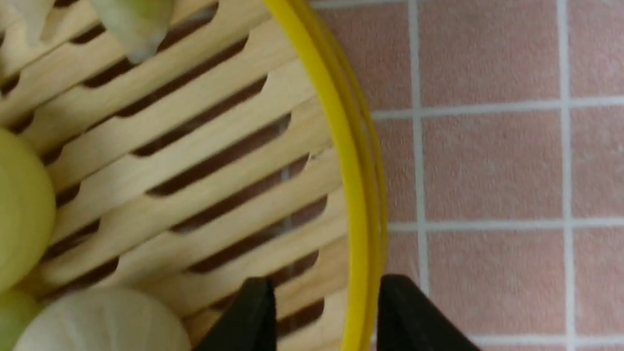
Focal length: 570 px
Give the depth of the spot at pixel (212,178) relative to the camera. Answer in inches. 6.9
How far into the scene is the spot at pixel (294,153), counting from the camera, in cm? 17.1
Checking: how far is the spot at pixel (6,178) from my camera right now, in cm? 16.5
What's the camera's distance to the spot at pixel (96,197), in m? 0.183
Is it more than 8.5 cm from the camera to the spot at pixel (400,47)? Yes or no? yes
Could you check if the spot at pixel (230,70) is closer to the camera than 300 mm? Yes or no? yes
